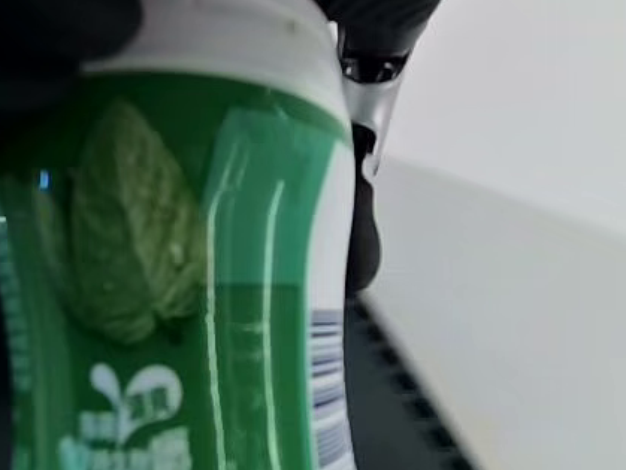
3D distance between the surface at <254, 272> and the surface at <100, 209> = 2 centimeters
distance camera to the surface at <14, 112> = 6 centimeters
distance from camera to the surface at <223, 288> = 6 centimeters
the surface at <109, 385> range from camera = 6 centimeters
